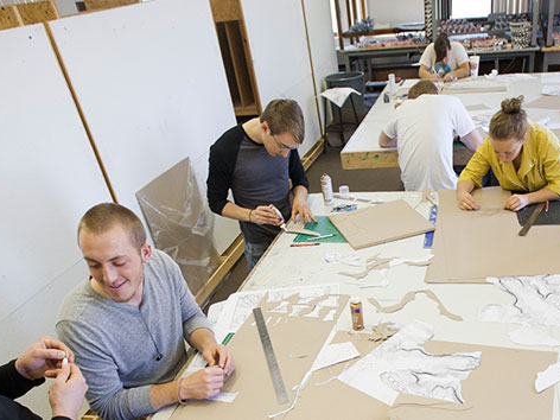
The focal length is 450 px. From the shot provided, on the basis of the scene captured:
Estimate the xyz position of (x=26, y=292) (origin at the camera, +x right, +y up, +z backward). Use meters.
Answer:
(-0.98, -0.33, -2.12)

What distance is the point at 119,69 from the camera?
8.58ft

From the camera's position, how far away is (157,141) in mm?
2879

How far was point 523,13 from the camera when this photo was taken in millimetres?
5544

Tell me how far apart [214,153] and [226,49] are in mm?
2446

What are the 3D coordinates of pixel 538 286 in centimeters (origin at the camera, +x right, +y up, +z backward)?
(85, -26, -133)

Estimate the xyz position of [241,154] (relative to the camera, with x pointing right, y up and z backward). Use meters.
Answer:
(-0.15, 0.25, -2.16)

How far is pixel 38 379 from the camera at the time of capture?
134cm

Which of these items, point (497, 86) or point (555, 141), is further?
point (497, 86)

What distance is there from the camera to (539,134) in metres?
1.80

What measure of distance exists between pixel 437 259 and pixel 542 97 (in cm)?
264

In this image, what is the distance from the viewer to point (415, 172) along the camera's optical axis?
2.44 metres

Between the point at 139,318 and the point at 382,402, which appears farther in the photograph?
the point at 139,318

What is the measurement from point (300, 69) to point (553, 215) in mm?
3760

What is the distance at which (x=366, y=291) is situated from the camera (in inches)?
60.5

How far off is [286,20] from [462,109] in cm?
278

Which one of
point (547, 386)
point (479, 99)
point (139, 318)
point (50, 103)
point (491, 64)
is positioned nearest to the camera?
point (547, 386)

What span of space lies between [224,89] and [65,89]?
1.41m

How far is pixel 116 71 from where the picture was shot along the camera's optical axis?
2.60m

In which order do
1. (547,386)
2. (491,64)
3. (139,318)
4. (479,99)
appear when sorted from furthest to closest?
(491,64)
(479,99)
(139,318)
(547,386)

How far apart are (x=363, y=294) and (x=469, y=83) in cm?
336

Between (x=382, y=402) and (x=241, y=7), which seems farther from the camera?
(x=241, y=7)

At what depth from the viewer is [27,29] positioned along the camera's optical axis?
212cm
